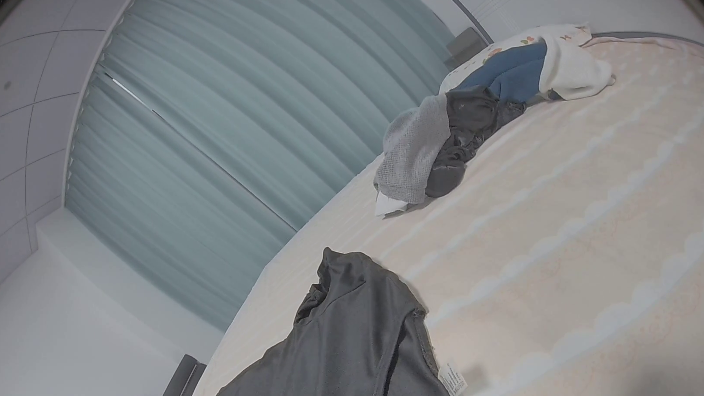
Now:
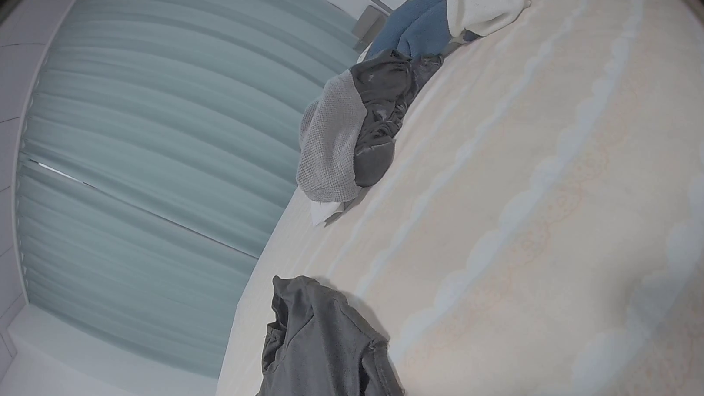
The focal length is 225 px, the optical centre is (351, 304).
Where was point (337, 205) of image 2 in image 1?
[403, 204]
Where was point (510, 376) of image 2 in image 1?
[512, 345]
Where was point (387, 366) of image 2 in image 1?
[422, 329]
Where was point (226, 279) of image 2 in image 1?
[260, 241]
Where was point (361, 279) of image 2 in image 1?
[412, 267]
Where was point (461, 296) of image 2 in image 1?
[490, 292]
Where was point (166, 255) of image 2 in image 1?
[212, 202]
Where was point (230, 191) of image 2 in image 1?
[290, 161]
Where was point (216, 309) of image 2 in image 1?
[242, 266]
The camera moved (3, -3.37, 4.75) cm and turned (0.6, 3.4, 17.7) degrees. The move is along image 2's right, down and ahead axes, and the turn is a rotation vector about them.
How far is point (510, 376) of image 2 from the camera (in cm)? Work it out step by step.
In image 1: (512, 345)
Lens distortion: too large to triangulate
Depth by eye ≈ 8.0 cm
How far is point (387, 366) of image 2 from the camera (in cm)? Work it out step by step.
In image 1: (422, 329)
Lens distortion: small
With the camera's turn undone = (422, 329) rotated by (-0.6, -3.4, -17.7) degrees = (412, 311)
Shift in y = 311 − 366 = -55 px
Pixels from centre = 311 − 304 = 7 px
Depth = (focal length × move down − pixels from centre × move ahead) ÷ shift = (225 × (-3.37) − 7 × 4.75) ÷ (-55) = (-758.25 − 33.25) ÷ (-55) = -791.5 ÷ (-55) = 14.4 cm
